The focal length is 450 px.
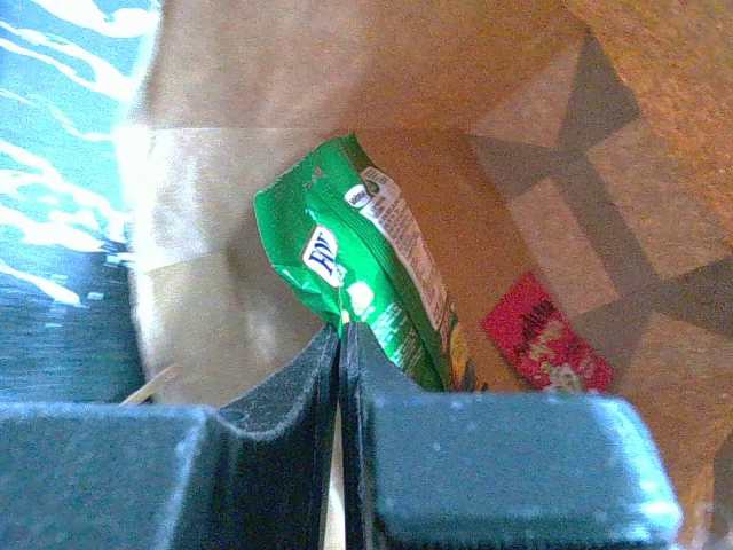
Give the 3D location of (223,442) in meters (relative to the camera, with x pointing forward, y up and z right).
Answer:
(0.040, -0.015, -0.013)

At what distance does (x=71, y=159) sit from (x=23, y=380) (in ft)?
0.322

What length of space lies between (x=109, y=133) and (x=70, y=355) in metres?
0.107

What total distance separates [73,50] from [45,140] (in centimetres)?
5.5

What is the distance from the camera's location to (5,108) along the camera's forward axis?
0.193 metres

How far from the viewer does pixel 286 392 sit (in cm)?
8.5

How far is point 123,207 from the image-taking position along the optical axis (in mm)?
203

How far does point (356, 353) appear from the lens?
0.347 feet

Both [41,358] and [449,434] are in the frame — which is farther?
[41,358]

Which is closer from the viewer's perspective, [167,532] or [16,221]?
[167,532]

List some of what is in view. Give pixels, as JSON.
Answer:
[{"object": "small red packet", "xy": [544, 338]}, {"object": "green packet", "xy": [367, 269]}]

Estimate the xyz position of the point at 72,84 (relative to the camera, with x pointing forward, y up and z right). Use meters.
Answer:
(0.212, 0.093, -0.140)

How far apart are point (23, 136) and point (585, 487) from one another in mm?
242

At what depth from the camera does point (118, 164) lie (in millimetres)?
209

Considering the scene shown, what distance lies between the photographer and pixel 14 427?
0.104ft

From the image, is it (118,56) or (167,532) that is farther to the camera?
(118,56)

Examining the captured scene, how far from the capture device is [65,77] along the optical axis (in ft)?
0.694

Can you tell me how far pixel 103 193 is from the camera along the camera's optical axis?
20.1 centimetres
